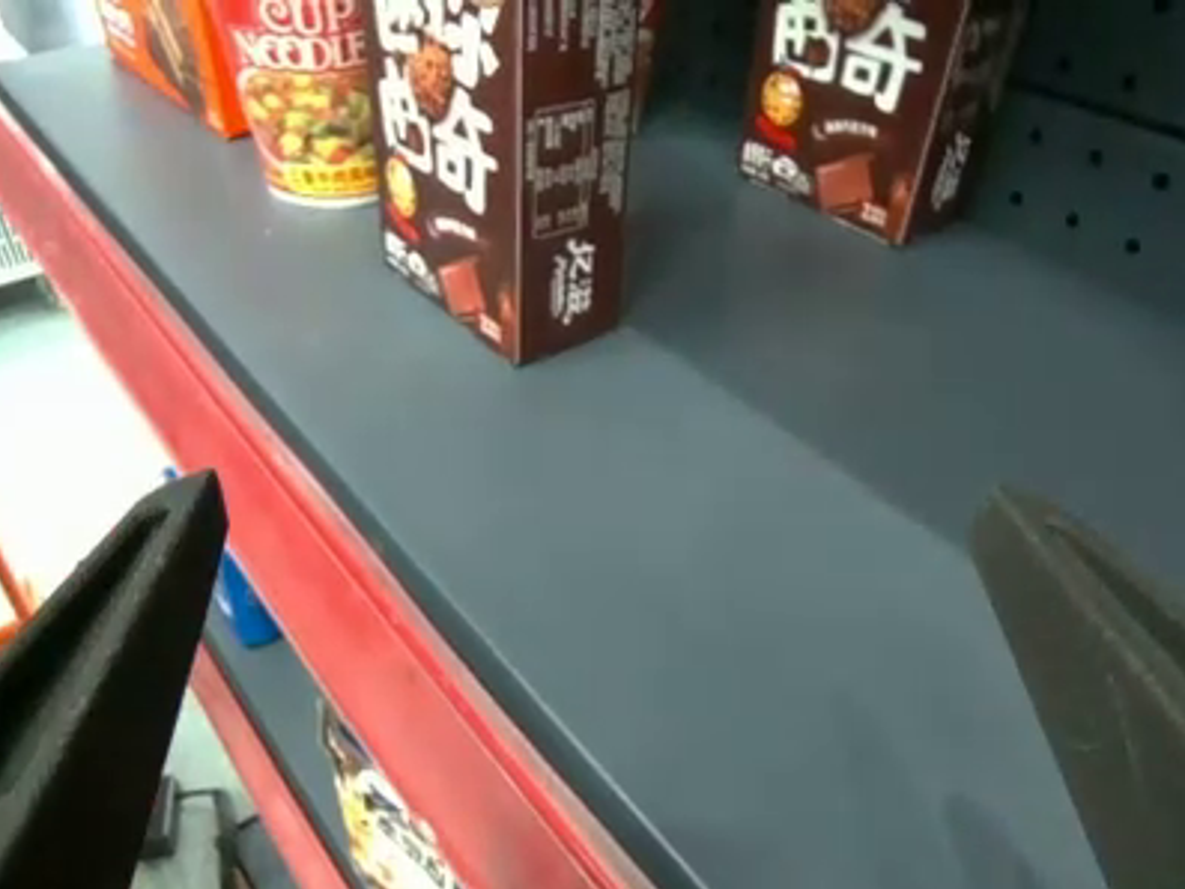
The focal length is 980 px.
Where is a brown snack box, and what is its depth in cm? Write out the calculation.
Location: (876, 70)
Opposite edges: (749, 84), (987, 127)
Apparent size = sqrt((987 - 749)^2 + (127 - 84)^2) = 242 px
Real size: about 10.0 cm
Distance = focal length * real size / apparent size = 980 * 10.0 / 242 = 40.5 cm
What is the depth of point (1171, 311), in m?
0.365
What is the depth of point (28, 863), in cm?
7.5
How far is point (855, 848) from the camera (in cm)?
20.1
